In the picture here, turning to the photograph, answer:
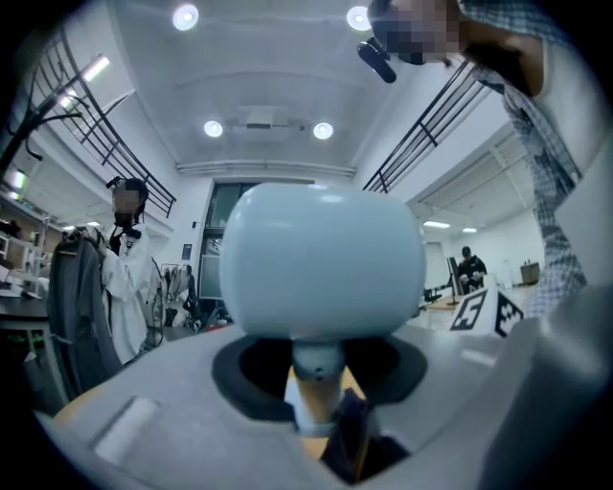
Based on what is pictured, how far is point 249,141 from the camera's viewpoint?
3032 mm

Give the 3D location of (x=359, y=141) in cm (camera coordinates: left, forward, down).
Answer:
(-129.9, 324.5, -270.7)

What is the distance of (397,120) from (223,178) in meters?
4.431

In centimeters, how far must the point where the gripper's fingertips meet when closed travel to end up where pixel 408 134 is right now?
314.3

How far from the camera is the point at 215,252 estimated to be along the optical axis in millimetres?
3261

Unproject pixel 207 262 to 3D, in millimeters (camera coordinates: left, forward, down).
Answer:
(2539, 3098, 484)

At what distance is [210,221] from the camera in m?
3.381

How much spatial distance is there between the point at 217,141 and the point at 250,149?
884mm

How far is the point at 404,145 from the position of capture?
205.3 centimetres

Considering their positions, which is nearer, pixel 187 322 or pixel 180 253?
pixel 187 322

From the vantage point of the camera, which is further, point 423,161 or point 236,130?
point 236,130

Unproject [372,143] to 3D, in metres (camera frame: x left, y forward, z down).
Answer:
(-1.550, 3.045, -2.528)

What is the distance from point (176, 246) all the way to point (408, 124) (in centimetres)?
548.7

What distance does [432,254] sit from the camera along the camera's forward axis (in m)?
4.269

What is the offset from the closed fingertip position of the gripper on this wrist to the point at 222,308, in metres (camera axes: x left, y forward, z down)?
(2.049, 2.775, 1.475)

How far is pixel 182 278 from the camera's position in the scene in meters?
2.383

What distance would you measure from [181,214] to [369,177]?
15.827 ft

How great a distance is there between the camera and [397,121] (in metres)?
2.126

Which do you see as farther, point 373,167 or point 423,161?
point 373,167

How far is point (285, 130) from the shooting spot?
287.6cm

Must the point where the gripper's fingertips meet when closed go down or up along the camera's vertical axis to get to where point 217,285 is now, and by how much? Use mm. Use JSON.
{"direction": "down", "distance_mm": 959}

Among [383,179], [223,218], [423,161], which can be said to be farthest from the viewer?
[223,218]

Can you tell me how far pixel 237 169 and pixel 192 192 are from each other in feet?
4.541

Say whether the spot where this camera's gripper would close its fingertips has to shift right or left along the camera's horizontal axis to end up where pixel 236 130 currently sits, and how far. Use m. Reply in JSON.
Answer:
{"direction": "left", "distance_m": 1.766}

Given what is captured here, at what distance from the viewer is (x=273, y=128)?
2.790 m

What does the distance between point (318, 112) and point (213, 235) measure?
12.783 feet

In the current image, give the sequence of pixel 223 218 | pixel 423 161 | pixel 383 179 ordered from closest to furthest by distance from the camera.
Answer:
pixel 423 161 < pixel 383 179 < pixel 223 218
